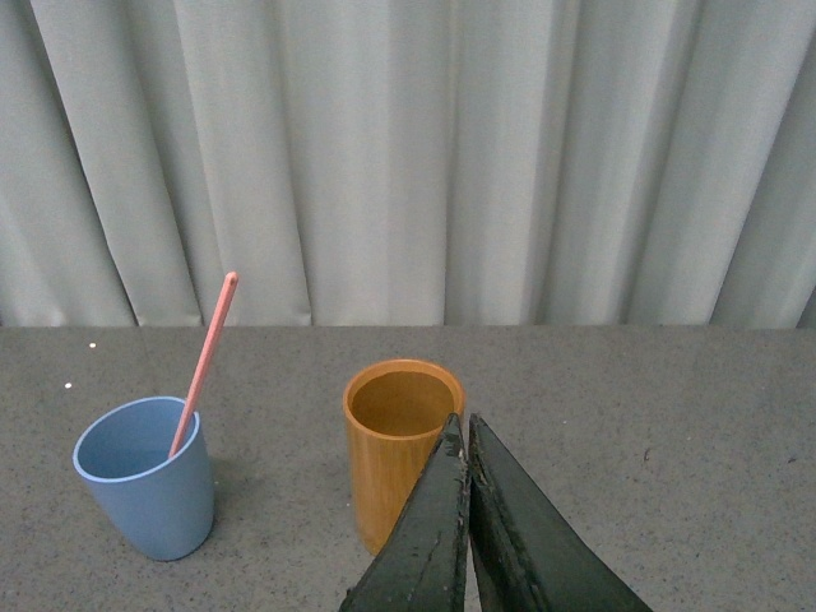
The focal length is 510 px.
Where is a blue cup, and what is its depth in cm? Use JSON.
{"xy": [157, 497], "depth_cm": 33.3}
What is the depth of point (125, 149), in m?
0.526
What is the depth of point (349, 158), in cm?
55.9
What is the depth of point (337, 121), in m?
0.543
